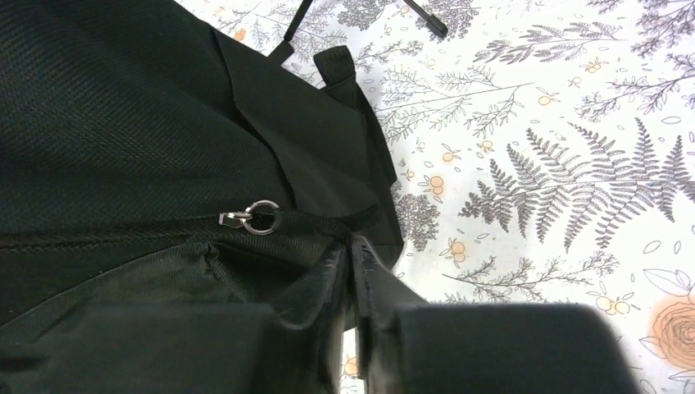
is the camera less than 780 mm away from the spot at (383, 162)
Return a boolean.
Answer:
True
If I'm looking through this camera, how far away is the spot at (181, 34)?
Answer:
Estimated at 140 mm.
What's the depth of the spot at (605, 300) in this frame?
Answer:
The depth is 244 mm.
